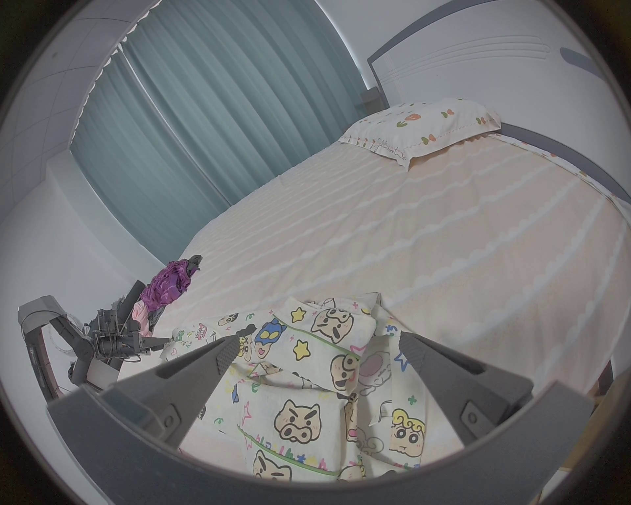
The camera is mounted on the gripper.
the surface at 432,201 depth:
262mm
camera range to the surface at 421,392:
114mm
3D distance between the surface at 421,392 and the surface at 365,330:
84mm
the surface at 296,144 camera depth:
1324mm
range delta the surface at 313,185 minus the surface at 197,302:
162mm
